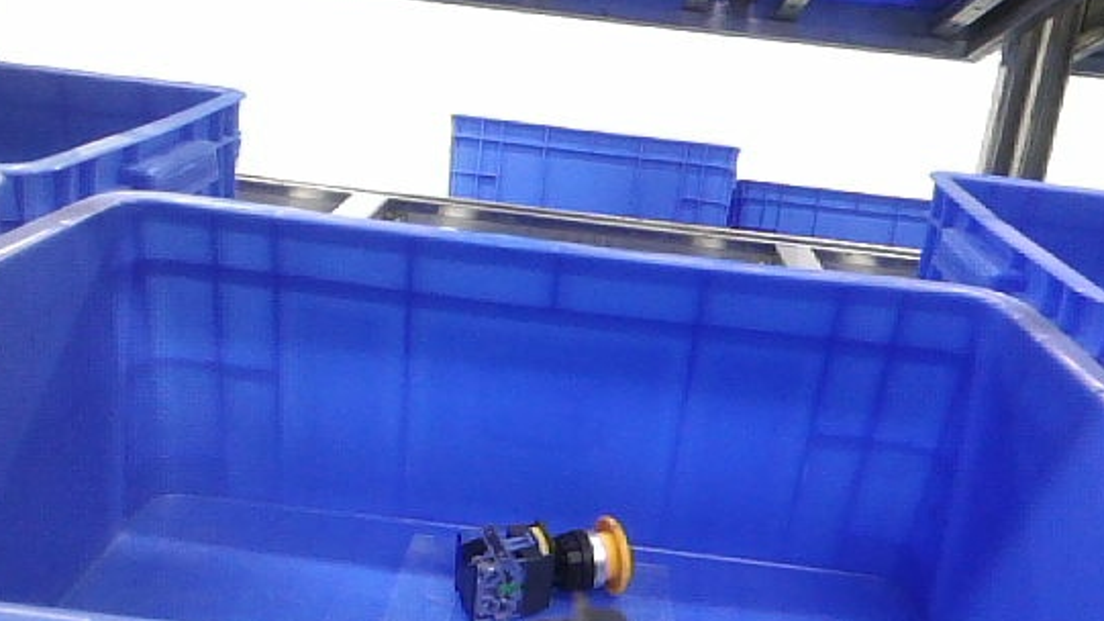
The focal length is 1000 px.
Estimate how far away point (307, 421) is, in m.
0.512
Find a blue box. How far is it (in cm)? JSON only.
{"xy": [531, 164], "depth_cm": 149.1}
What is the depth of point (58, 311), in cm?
42.1
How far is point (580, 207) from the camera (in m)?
1.503
